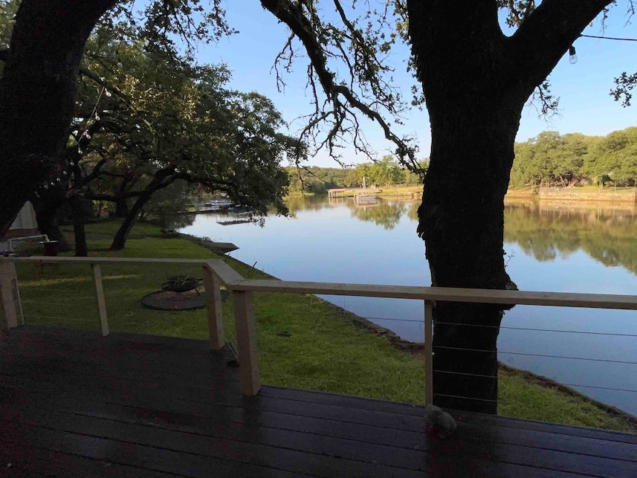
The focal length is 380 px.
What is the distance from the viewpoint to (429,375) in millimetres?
2009

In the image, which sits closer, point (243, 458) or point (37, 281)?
point (243, 458)

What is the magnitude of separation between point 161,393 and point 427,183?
221cm

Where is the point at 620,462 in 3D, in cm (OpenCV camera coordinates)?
(136, 101, 158)

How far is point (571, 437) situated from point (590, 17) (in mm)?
2241

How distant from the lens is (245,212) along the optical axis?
1214 cm

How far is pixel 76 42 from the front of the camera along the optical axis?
278 centimetres

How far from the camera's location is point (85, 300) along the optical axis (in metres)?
8.70

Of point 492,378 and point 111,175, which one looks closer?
point 492,378

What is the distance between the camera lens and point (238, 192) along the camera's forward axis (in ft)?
34.1

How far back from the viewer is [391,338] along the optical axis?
807 centimetres

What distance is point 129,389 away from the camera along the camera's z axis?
2769 mm

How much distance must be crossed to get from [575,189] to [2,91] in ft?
133

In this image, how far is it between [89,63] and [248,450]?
8437 mm

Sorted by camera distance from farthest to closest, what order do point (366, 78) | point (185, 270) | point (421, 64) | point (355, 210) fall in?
point (355, 210) > point (185, 270) > point (366, 78) > point (421, 64)

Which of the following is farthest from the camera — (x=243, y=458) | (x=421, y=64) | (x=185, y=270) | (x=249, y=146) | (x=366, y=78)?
(x=185, y=270)

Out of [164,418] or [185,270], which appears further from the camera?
[185,270]

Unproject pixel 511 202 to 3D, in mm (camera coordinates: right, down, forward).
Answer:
(18394, -3490, 34073)

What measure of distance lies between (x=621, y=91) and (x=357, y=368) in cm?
509

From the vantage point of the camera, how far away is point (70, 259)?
344cm

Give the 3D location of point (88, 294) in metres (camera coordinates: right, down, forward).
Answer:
(-5.01, 1.20, 9.14)

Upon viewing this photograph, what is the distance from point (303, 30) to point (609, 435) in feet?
13.5

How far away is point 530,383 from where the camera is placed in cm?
602
